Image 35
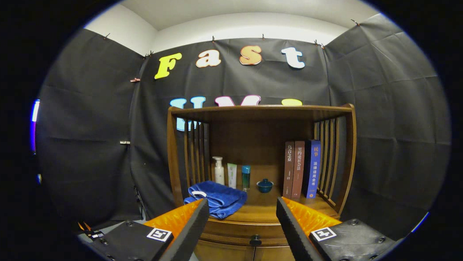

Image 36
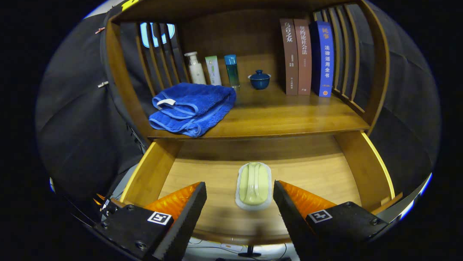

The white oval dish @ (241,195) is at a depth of 25.2 centimeters.
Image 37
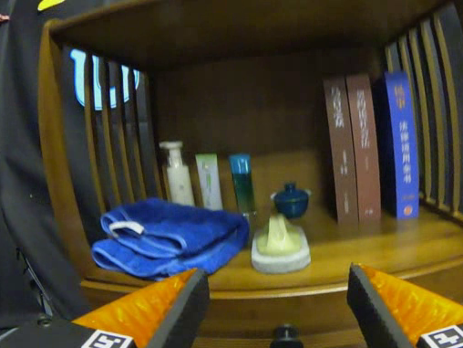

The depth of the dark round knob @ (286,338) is 28.3 centimeters.
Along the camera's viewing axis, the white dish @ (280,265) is 33.6 centimeters out.
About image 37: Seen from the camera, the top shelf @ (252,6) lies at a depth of 30.4 centimeters.
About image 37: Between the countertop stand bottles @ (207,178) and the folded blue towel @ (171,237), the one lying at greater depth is the countertop stand bottles.
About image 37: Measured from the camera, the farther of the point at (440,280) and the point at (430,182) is the point at (430,182).
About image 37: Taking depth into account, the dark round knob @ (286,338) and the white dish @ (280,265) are 10.3 centimeters apart.
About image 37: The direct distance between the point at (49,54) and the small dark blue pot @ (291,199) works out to 46.2 centimeters.
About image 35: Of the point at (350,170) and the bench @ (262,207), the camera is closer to the point at (350,170).
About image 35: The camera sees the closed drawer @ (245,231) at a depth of 32.8 centimeters.
